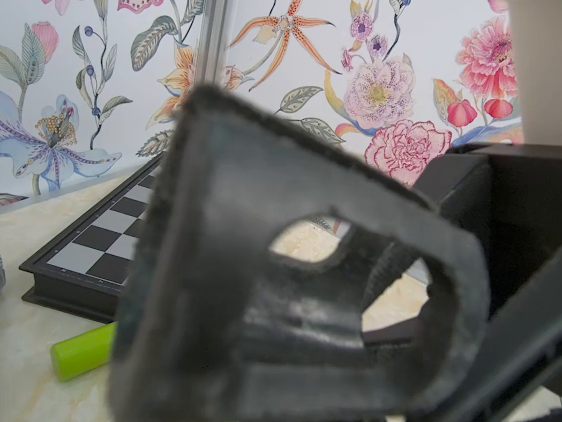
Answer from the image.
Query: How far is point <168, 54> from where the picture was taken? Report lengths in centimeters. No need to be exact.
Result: Roughly 65 centimeters.
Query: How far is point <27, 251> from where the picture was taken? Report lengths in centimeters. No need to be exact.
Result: Roughly 42 centimeters.
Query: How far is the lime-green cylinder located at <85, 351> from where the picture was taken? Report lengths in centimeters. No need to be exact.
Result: Roughly 31 centimeters.
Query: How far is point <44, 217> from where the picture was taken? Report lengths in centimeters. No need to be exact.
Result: Roughly 48 centimeters.
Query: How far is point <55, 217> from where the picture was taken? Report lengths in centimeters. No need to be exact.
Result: Roughly 48 centimeters.
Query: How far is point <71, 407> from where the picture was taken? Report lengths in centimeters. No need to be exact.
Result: Roughly 30 centimeters.
